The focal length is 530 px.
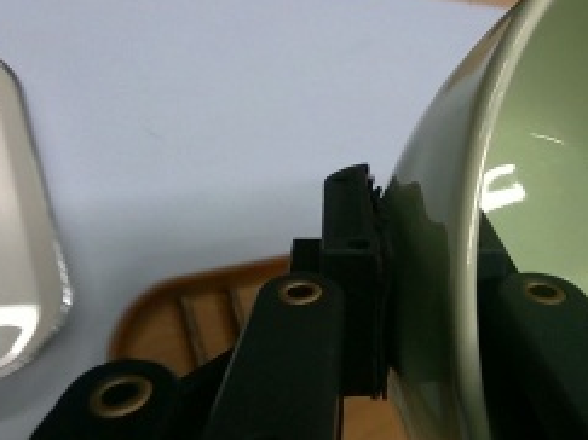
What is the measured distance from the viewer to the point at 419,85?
387 millimetres

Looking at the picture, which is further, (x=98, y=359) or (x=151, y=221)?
(x=151, y=221)

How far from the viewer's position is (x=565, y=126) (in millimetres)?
156

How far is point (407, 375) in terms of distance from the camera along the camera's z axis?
8.1 centimetres

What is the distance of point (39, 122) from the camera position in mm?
249

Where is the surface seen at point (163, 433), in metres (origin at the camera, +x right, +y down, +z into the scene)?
(-0.013, 0.022, 0.057)

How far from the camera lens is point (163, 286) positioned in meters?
0.215

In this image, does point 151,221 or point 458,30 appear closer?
point 151,221

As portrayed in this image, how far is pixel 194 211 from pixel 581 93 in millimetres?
174

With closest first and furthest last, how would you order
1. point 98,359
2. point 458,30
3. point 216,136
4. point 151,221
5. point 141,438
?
point 141,438 → point 98,359 → point 151,221 → point 216,136 → point 458,30

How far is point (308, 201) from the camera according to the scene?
285mm

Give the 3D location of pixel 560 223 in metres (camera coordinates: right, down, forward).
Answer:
(0.084, 0.001, 0.158)

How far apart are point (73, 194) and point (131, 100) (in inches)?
2.55

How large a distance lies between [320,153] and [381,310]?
9.19 inches

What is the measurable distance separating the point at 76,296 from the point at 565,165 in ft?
0.611

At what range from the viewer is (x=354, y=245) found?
3.30 inches

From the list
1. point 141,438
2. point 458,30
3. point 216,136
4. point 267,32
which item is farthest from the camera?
point 458,30

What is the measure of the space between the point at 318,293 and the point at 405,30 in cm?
39.7

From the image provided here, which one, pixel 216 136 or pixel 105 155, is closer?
pixel 105 155

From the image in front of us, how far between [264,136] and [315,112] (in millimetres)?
45

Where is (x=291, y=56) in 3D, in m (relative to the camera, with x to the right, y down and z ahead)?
(-0.001, -0.108, 0.345)

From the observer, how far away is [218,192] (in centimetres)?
26.7

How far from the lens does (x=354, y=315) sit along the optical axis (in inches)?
3.22
